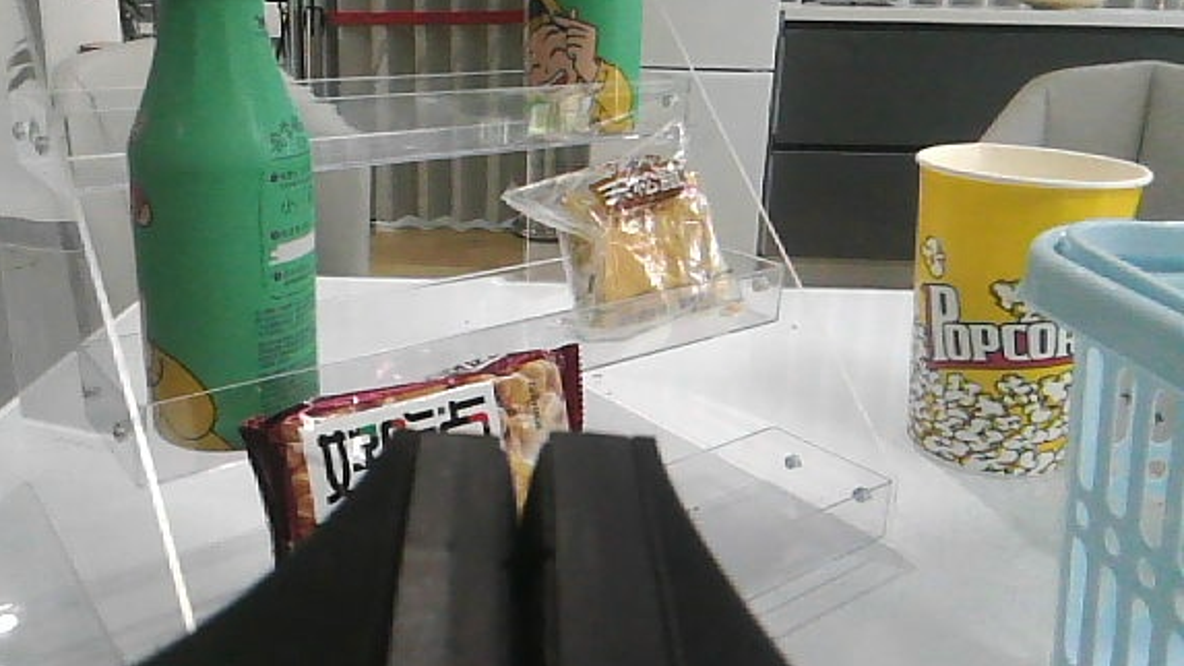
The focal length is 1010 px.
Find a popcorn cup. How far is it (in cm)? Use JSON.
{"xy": [992, 362], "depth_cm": 57.1}
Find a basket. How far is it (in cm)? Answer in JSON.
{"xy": [1108, 278], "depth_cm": 32.9}
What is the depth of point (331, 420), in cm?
35.8
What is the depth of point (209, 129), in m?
0.36
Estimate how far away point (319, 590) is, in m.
0.08
